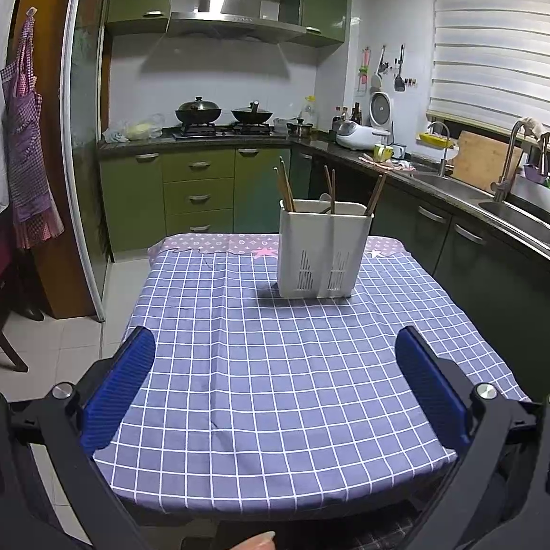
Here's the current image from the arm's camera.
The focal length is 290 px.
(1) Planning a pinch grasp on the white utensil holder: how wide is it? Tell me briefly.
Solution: About 140 mm.
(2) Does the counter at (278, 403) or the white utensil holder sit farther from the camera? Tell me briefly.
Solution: Looks like the white utensil holder.
